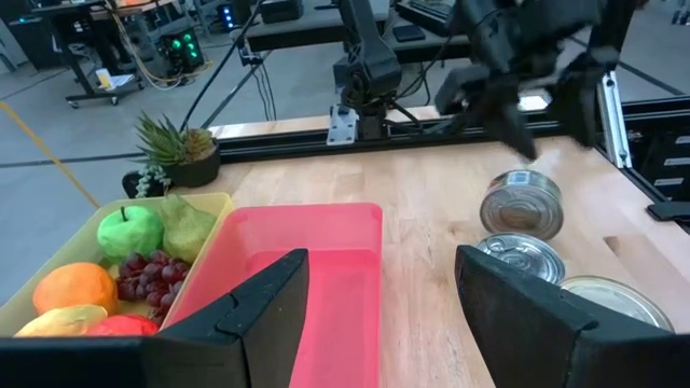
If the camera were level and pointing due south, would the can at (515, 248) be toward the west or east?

West.

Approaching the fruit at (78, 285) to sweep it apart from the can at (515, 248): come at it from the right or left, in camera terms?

Right.

